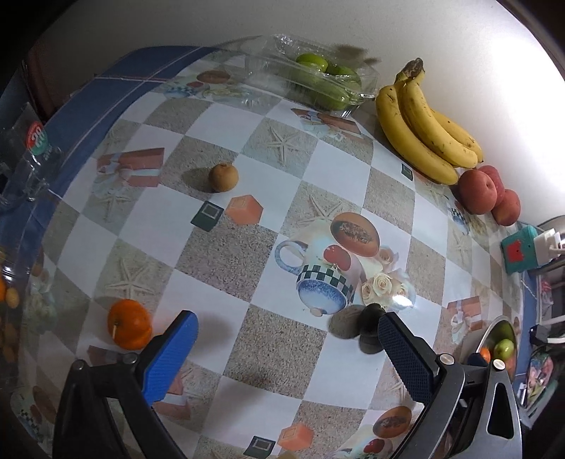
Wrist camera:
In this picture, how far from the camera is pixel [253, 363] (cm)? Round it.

I'd estimate 15 cm.

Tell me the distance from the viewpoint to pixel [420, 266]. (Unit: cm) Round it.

The depth is 20 cm.

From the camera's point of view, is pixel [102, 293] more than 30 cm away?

No.

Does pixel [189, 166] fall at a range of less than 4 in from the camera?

No.

